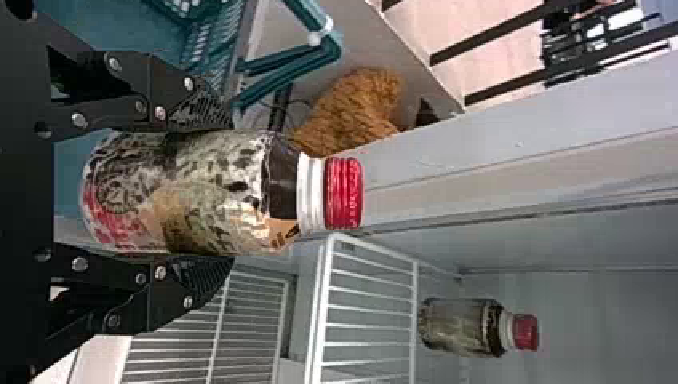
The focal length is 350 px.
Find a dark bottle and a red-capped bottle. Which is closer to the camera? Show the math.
Dark bottle: at (469, 328), depth: about 38.7 cm
Red-capped bottle: at (219, 192), depth: about 13.6 cm
Compare the depths: 13.6 < 38.7
Closer to the camera: red-capped bottle
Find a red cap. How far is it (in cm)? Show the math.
Location: (342, 170)
Edges: (343, 159), (343, 229)
Apparent size = 229 - 159 = 70 px
Actual size: about 3.2 cm
Depth = focal length * actual size / apparent size = 350 * 3.2 / 70 = 16.0 cm
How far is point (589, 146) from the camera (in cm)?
17.4
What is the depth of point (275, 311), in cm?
81.8
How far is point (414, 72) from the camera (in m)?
1.167
